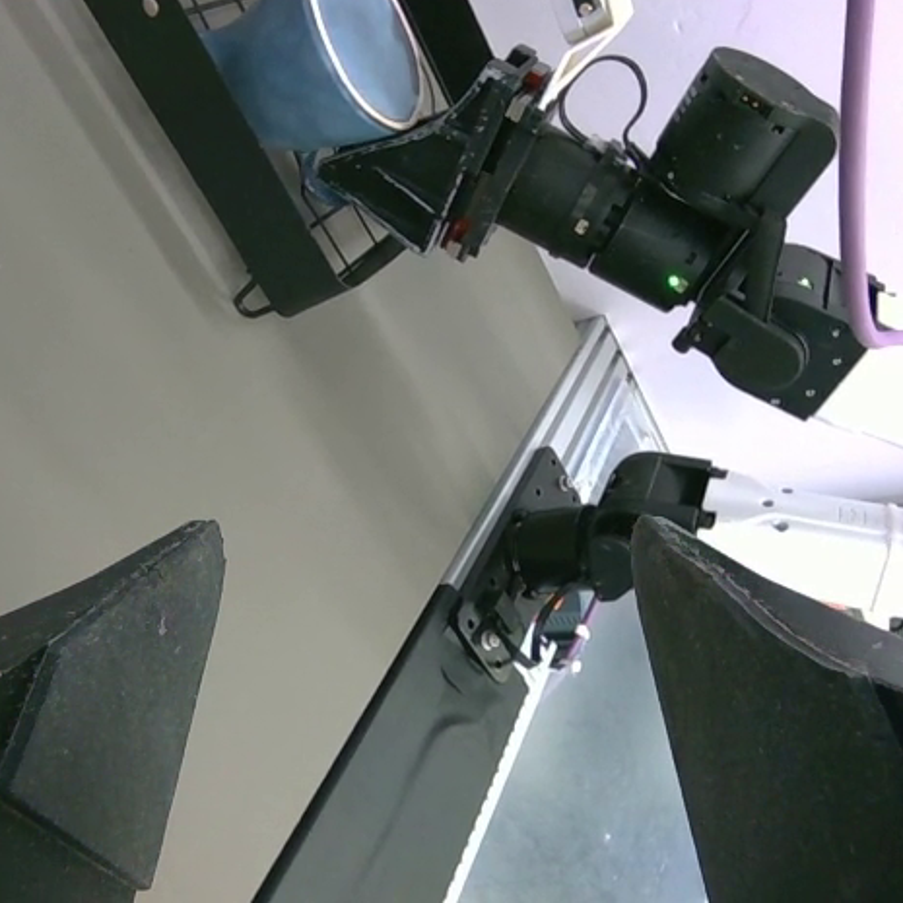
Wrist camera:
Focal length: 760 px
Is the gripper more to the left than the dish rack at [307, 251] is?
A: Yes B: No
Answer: B
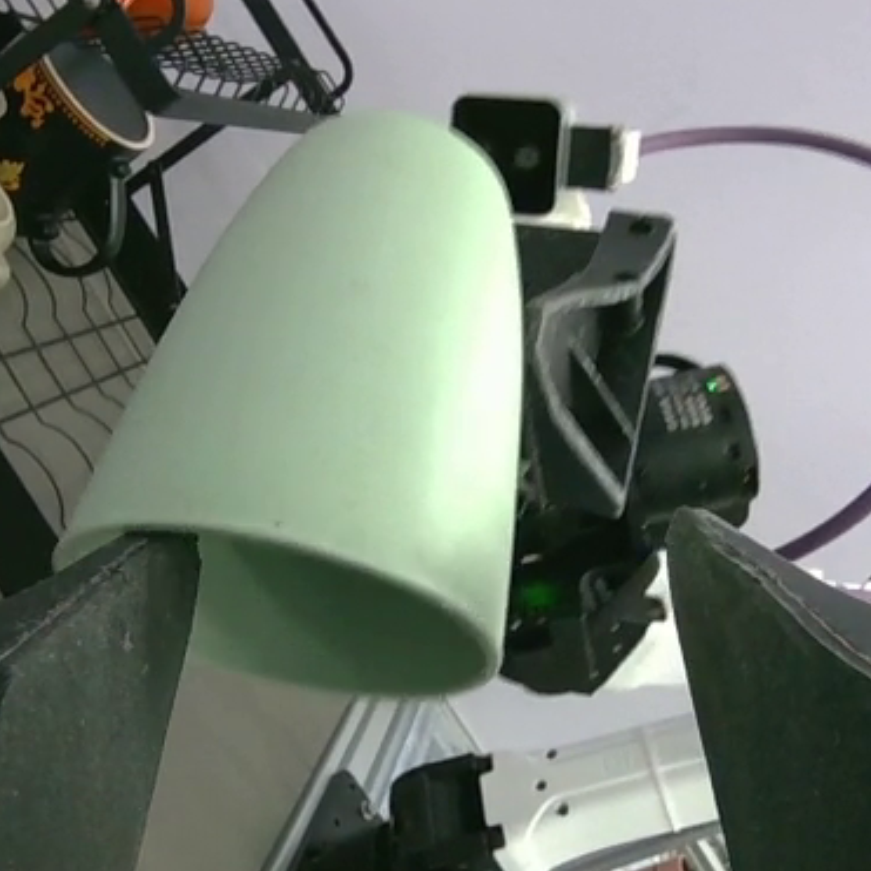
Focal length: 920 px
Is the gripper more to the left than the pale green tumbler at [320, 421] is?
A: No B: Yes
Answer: A
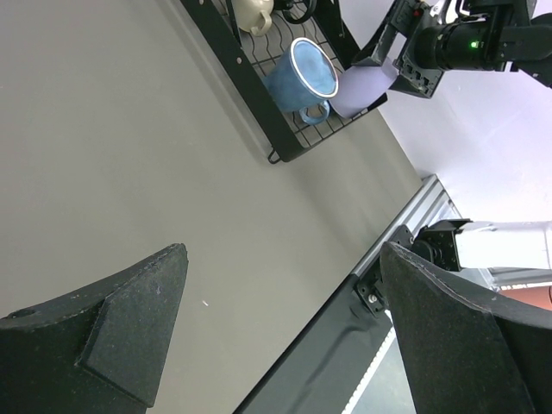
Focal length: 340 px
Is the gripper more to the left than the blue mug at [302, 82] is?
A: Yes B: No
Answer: A
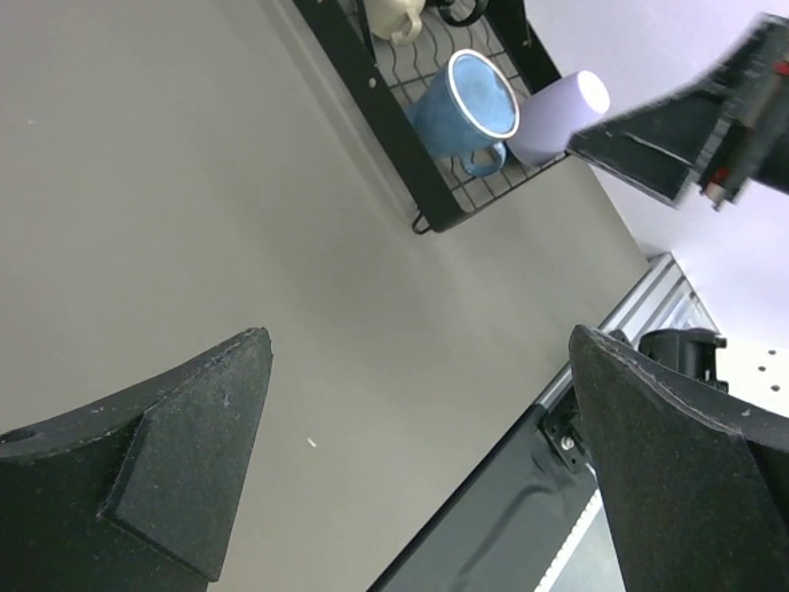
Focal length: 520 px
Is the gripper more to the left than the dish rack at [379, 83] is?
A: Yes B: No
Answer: B
